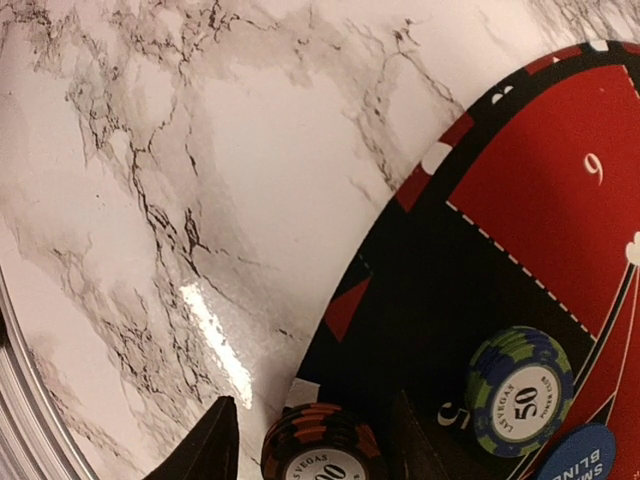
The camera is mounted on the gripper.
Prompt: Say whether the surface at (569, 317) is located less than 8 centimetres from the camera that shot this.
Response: No.

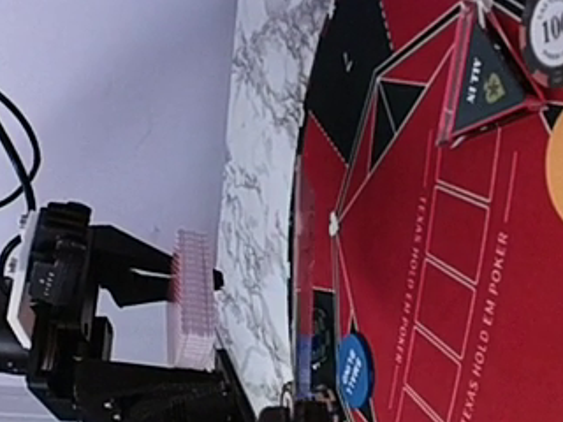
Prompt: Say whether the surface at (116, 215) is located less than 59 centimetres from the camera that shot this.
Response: No.

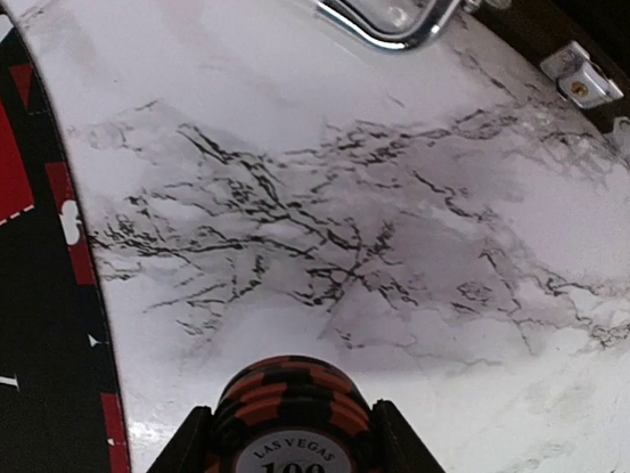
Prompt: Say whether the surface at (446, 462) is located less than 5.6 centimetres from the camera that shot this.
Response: No.

